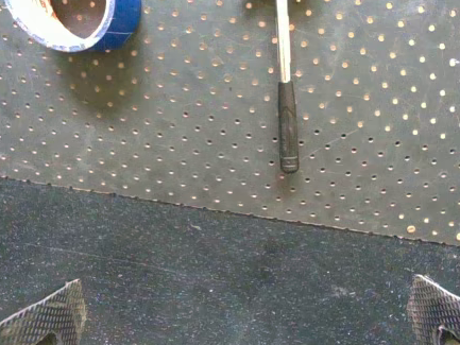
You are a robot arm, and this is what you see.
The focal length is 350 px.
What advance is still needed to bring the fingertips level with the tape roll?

27.4 centimeters

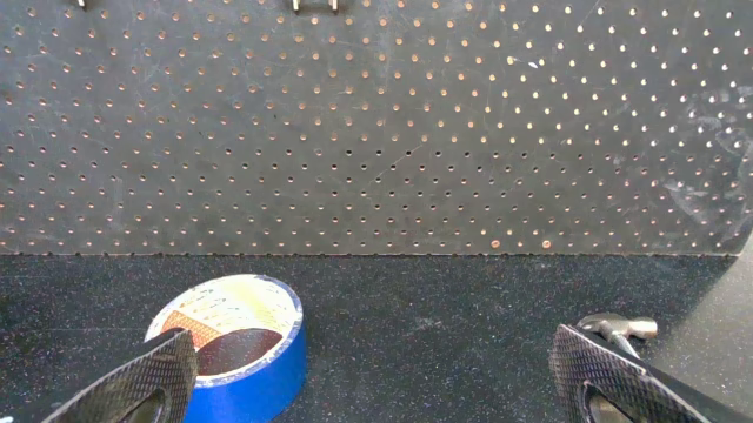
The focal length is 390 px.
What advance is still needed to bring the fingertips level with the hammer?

14.3 centimeters

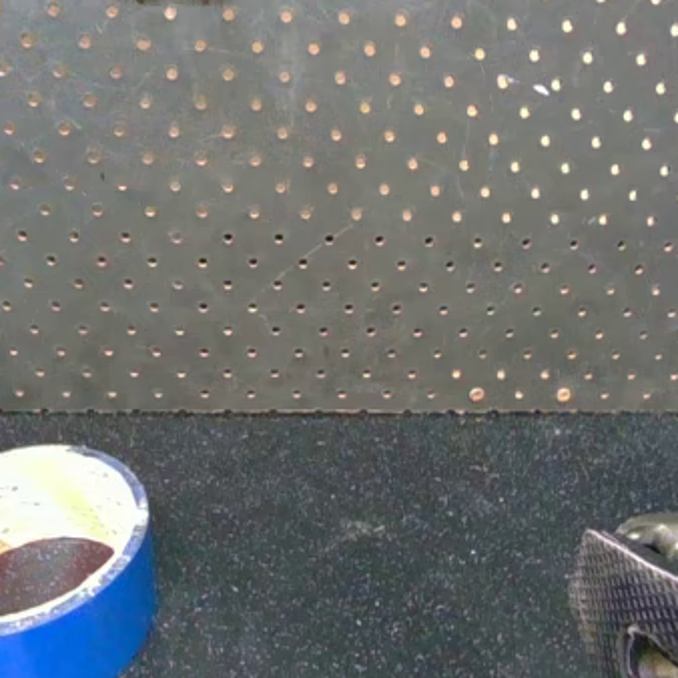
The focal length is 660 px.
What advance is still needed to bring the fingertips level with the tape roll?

14.0 centimeters

